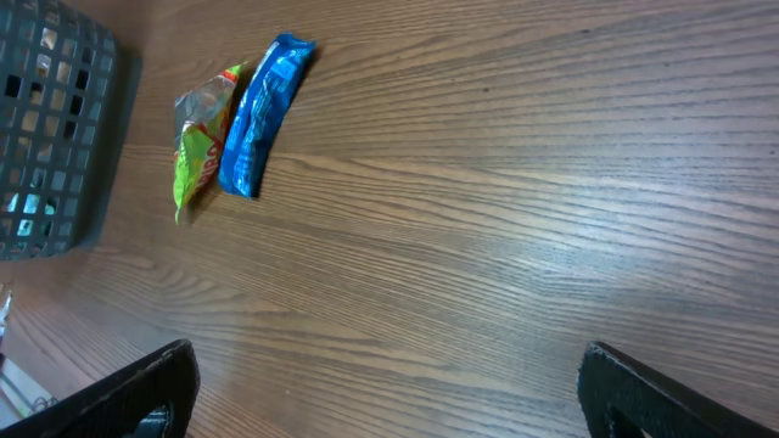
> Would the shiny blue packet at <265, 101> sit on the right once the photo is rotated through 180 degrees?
yes
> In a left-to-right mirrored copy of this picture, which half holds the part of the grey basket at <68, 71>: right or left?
right
